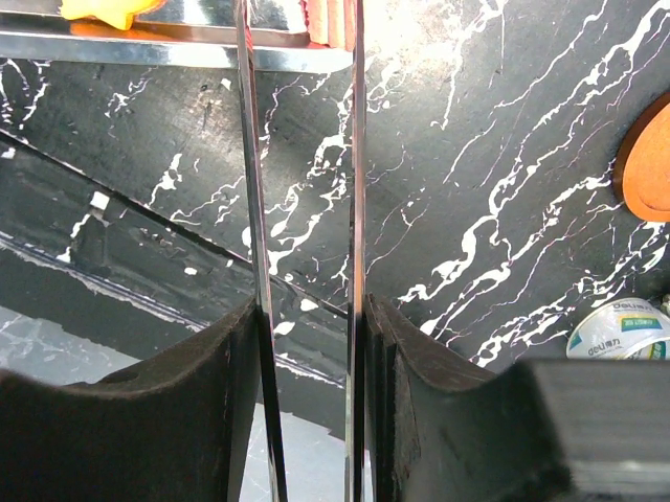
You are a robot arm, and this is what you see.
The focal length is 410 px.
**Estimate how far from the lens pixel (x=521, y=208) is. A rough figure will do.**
approximately 32 centimetres

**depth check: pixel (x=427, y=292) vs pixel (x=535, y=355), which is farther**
pixel (x=535, y=355)

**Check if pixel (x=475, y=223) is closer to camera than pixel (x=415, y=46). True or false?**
false

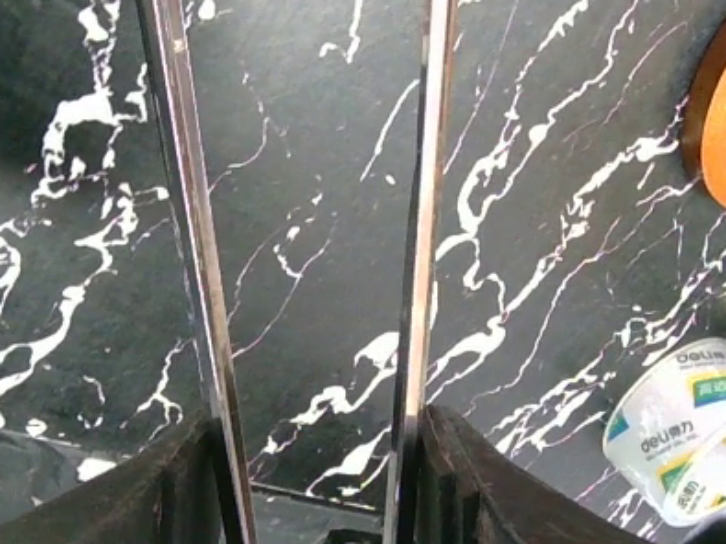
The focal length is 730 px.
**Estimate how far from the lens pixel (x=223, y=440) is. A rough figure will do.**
approximately 12 centimetres

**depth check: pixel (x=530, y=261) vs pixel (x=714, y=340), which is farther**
pixel (x=714, y=340)

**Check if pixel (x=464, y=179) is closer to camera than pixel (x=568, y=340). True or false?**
true

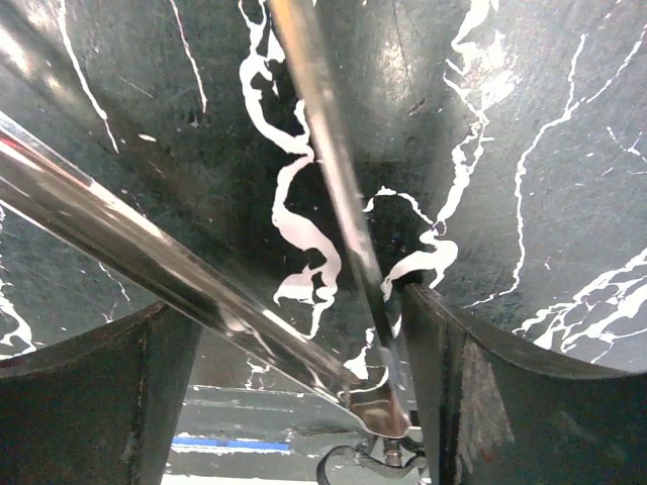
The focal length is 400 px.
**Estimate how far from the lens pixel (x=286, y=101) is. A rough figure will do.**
approximately 10 centimetres

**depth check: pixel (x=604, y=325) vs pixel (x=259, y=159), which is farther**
pixel (x=604, y=325)

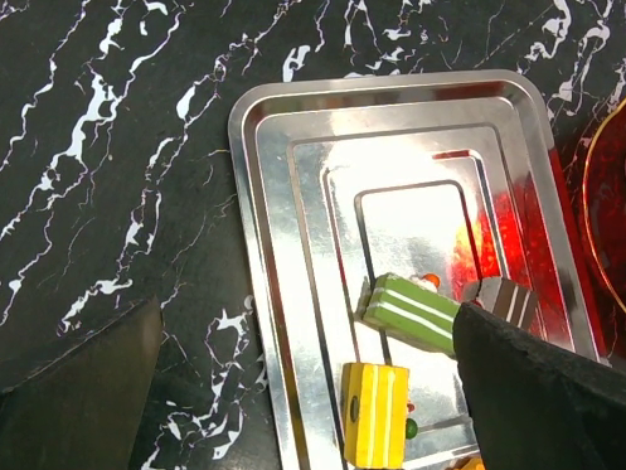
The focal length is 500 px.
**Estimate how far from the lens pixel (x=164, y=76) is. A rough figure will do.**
approximately 36 centimetres

